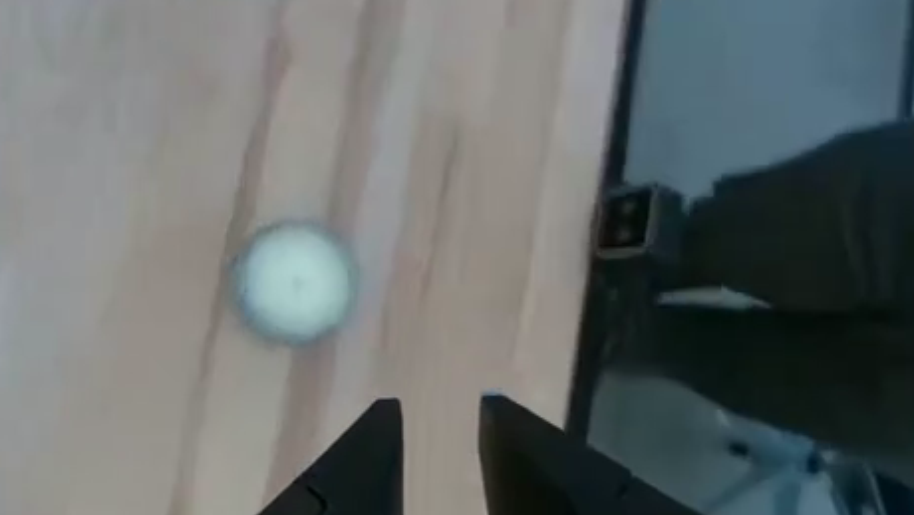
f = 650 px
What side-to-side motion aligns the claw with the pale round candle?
54 millimeters left.

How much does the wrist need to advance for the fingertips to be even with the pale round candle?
Roughly 225 millimeters.

